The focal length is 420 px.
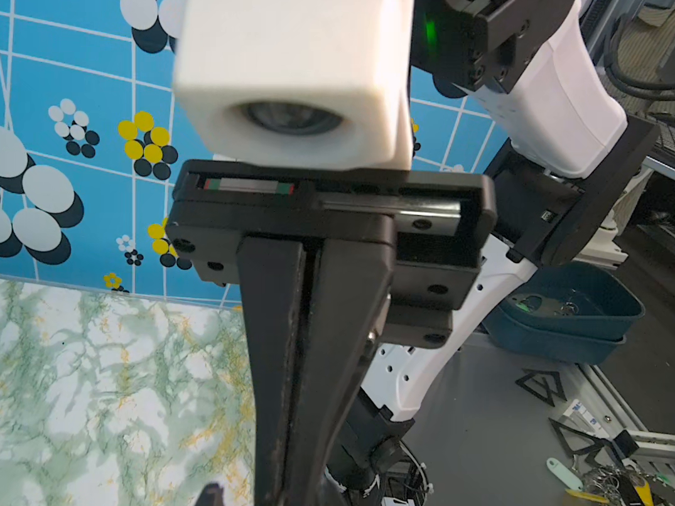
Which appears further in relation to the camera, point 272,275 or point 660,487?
point 660,487

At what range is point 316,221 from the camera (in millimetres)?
121

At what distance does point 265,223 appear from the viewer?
12.3 cm

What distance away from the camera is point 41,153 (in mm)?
574

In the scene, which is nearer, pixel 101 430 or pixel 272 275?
pixel 272 275

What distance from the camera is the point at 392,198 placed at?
13.2 cm

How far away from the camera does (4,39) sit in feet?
1.61

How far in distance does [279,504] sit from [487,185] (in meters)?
0.10

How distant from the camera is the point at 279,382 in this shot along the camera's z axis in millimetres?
109

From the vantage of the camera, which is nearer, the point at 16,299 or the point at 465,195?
the point at 465,195

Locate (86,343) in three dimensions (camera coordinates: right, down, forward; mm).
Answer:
(-366, 123, 559)

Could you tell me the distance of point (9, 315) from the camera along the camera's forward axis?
0.55 metres

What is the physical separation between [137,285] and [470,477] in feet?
1.97

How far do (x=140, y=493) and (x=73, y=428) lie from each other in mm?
116

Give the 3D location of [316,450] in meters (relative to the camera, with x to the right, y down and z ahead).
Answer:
(-0.006, 0.046, 0.104)

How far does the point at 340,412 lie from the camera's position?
4.44 inches

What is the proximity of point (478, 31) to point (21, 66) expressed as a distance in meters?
0.60
